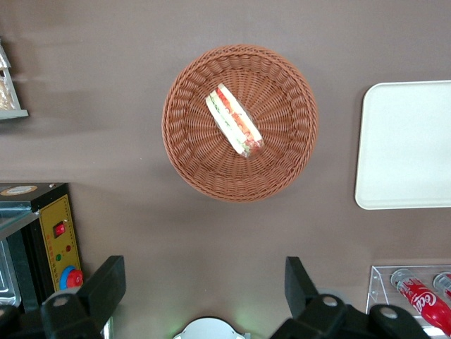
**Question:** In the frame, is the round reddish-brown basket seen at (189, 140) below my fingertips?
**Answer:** no

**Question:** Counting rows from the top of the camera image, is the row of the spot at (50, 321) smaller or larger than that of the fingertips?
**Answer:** larger

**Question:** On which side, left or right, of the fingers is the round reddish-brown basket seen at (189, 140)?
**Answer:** left

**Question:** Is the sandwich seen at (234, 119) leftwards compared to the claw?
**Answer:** no

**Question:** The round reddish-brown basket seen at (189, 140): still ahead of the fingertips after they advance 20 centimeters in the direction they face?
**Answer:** yes

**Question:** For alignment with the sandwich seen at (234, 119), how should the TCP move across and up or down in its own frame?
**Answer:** right: 2.6 centimeters, up: 9.1 centimeters

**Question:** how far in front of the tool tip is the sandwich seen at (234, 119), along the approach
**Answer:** about 32.6 centimeters

